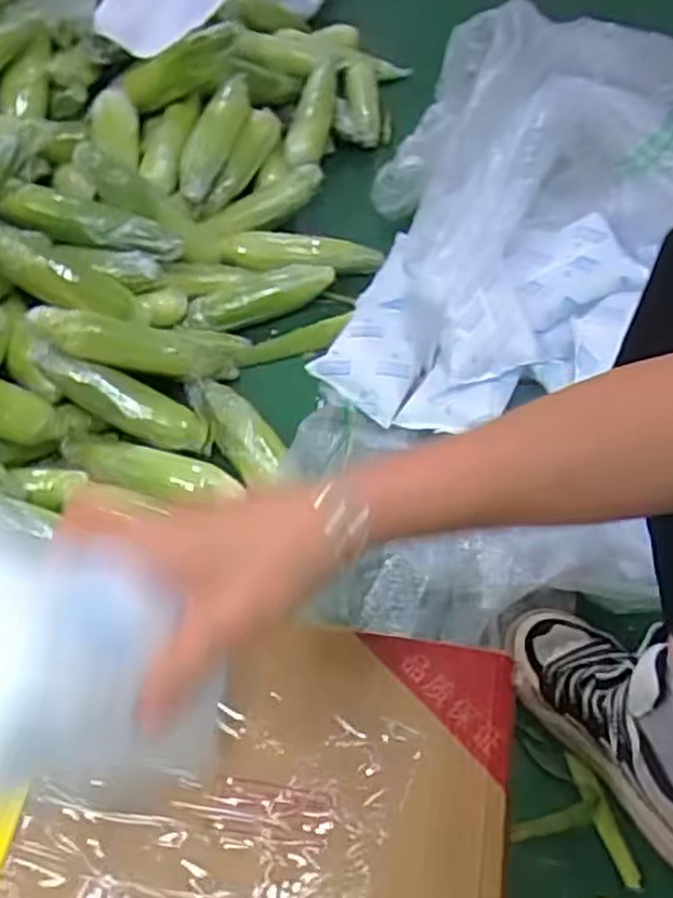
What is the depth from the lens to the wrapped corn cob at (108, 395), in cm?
83.9
